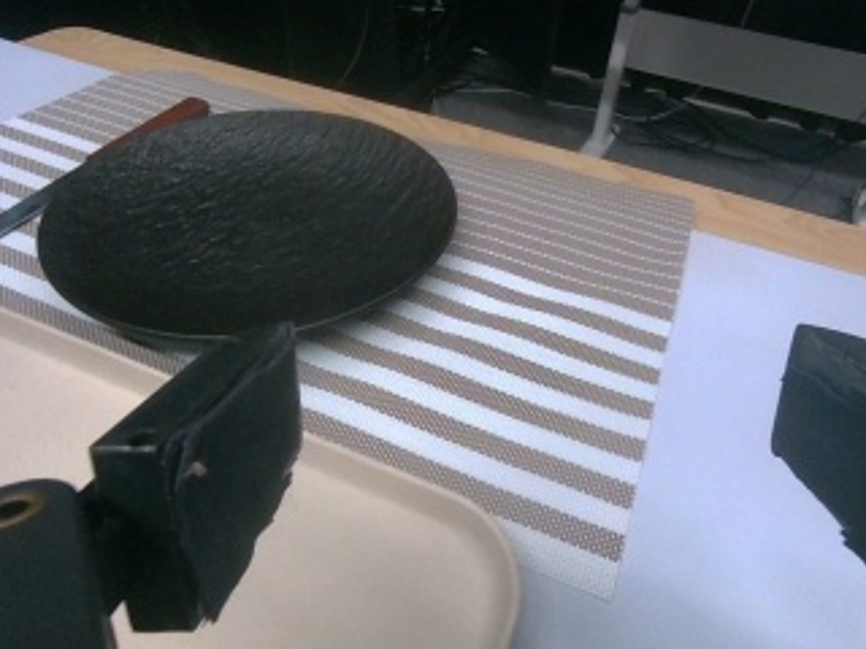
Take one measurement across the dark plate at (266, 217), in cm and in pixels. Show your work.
True size ~ 20.4 cm
Edge pixels: (38, 241), (455, 204)
Size in the image = sqrt((455 - 38)**2 + (241 - 204)**2) = 419 px
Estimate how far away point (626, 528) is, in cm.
22.1
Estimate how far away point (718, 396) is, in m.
0.27
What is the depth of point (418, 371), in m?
0.27
